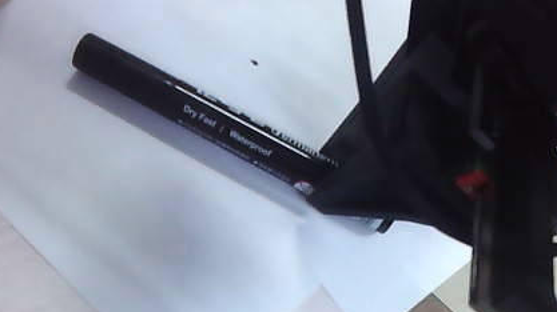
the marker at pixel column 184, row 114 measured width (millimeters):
14
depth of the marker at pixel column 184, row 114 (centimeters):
23.3
